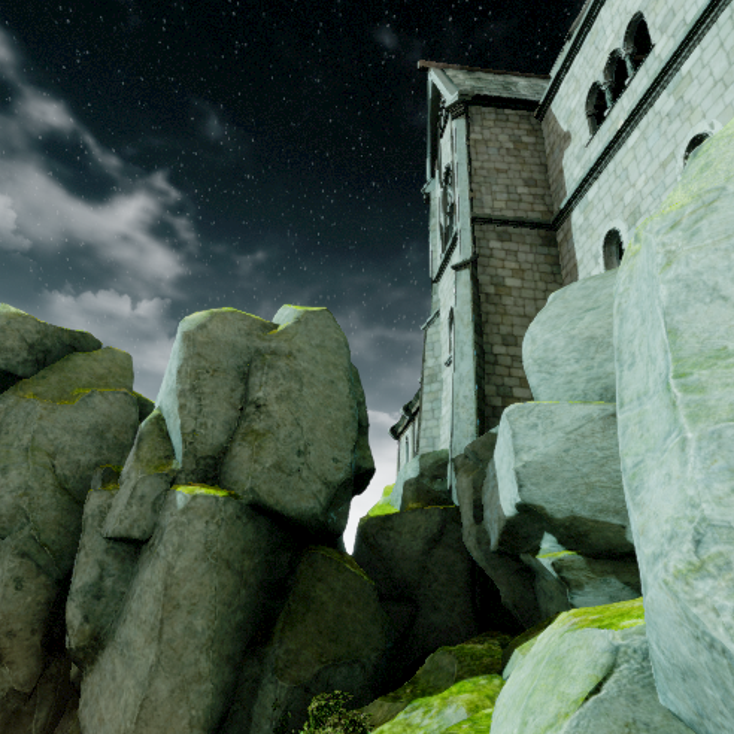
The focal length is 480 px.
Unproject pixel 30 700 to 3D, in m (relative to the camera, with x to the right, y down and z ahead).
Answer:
(-6.23, 6.18, 8.25)

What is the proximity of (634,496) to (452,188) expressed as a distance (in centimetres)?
1791

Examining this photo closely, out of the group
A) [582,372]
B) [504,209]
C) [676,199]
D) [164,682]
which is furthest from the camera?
[504,209]

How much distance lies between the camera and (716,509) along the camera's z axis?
1929 mm

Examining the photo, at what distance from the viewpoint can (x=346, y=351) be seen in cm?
1171

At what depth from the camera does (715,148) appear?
3588 mm

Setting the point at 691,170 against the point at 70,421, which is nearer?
the point at 691,170

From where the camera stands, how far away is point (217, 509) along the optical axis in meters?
7.86

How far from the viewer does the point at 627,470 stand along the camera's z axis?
102 inches

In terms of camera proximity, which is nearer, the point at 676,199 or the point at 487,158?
the point at 676,199

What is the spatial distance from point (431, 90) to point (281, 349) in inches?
702

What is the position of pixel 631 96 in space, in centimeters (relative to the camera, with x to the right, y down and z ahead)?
(700, -717, 1344)

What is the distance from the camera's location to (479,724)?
15.3ft

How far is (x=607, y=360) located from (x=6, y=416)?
37.6 ft

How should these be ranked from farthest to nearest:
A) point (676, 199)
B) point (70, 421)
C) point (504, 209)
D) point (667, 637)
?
1. point (504, 209)
2. point (70, 421)
3. point (676, 199)
4. point (667, 637)

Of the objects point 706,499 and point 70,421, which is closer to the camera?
point 706,499

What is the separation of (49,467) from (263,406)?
4.44 meters

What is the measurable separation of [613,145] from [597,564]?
1172cm

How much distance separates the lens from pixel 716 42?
10636 millimetres

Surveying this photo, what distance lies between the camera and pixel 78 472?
31.7 ft

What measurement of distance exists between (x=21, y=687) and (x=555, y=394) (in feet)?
35.9

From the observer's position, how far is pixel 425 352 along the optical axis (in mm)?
19273

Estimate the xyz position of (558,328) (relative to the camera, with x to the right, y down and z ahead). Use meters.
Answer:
(3.54, -0.68, 9.15)
